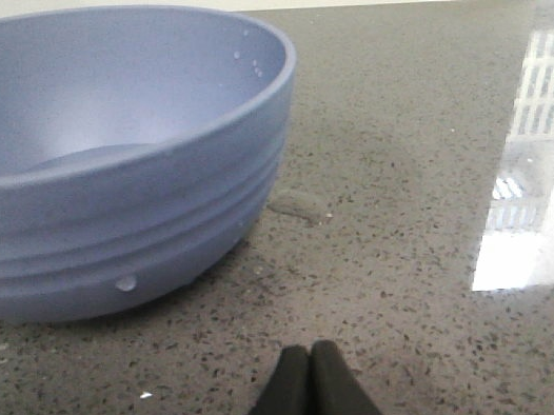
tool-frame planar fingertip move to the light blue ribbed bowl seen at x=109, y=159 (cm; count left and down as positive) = (+5, -5)
